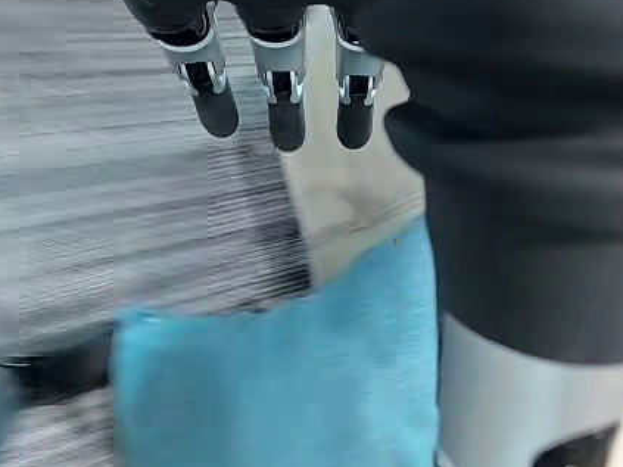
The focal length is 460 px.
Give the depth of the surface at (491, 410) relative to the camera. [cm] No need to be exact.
7 cm.
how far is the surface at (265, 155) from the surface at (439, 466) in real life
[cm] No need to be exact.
70 cm.
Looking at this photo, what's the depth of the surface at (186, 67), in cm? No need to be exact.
15 cm.
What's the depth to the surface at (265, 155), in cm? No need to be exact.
75 cm.
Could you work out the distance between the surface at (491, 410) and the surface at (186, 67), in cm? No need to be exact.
14 cm.
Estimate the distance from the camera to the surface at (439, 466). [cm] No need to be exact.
8 cm.
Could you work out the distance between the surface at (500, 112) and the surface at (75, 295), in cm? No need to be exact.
65 cm.
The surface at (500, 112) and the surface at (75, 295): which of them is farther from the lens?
The surface at (75, 295).
